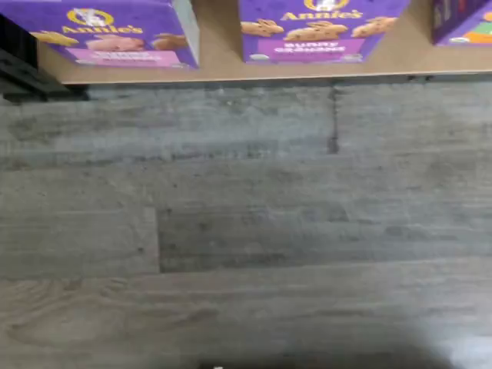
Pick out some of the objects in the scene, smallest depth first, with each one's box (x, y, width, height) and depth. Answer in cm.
1. purple snack box: [0, 0, 199, 68]; 40.3 cm
2. purple snack box: [239, 0, 171, 64]; 42.9 cm
3. purple snack box: [434, 0, 58, 46]; 45.8 cm

